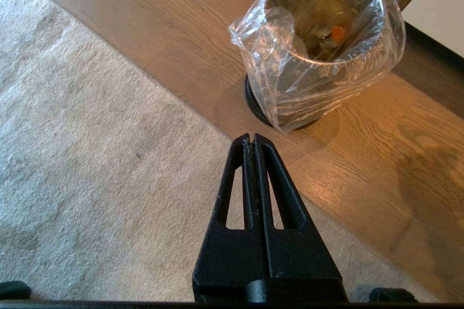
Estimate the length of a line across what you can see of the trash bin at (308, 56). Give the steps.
True span ≈ 27.0 cm
Endpoints: (247, 72), (404, 32)
Span in pixels = sqrt((404 - 247)^2 + (72 - 32)^2) = 162 px
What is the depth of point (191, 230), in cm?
69.2
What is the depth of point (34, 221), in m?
0.70
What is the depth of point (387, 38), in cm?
44.9
